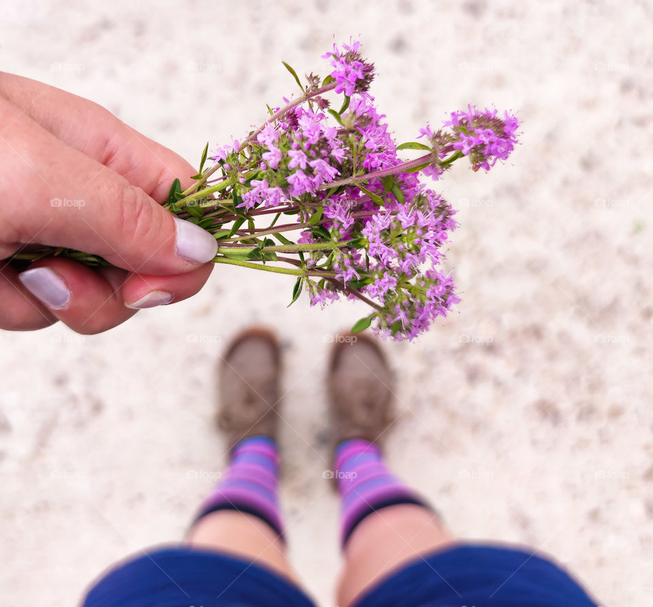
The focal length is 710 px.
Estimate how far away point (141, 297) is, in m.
0.673
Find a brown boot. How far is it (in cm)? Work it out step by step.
Position in the image: (250, 387)
Endpoints: (231, 448), (257, 328)
Size in pixels = sqrt((257 - 231)**2 + (448 - 328)**2) = 123 px
Real size ~ 17.6 cm
Depth = focal length * real size / size in pixels = 710 * 17.6 / 123 = 101.6 cm
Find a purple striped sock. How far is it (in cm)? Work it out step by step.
Position in the image: (366, 485)
Endpoints: (359, 440), (370, 514)
Size in pixels = sqrt((370 - 359)**2 + (514 - 440)**2) = 75 px
Real size ~ 9.9 cm
Depth = focal length * real size / size in pixels = 710 * 9.9 / 75 = 93.7 cm
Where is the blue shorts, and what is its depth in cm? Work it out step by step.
Position in the image: (393, 590)
Endpoints: (91, 590), (577, 586)
Size in pixels = sqrt((577 - 91)**2 + (590 - 586)**2) = 486 px
Real size ~ 46.9 cm
Depth = focal length * real size / size in pixels = 710 * 46.9 / 486 = 68.5 cm
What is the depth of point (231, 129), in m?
1.025
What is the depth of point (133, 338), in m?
1.011
